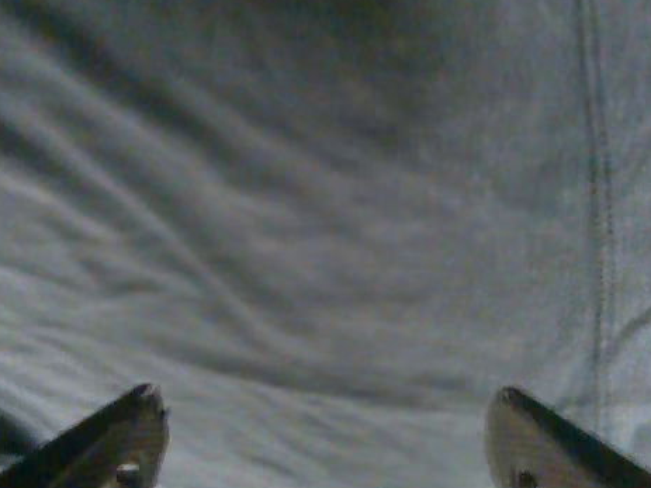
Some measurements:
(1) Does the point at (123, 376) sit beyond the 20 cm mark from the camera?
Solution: Yes
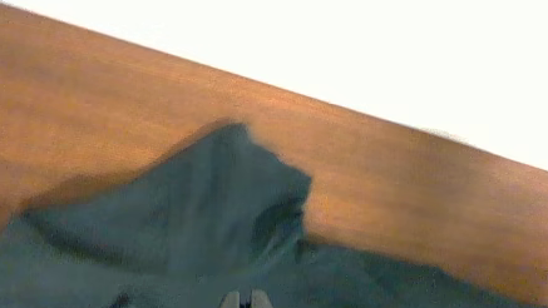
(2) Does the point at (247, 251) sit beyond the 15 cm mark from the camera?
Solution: Yes
